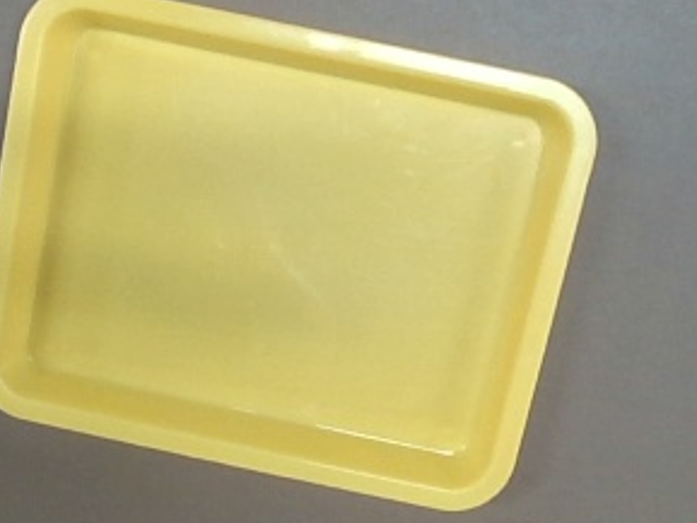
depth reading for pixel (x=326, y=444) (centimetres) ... 58.2
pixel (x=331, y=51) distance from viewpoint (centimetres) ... 52.7
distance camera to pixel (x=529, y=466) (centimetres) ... 59.3
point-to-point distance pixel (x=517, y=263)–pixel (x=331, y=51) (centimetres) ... 16.7
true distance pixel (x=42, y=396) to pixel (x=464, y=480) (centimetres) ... 26.1
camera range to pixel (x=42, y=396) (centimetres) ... 56.7
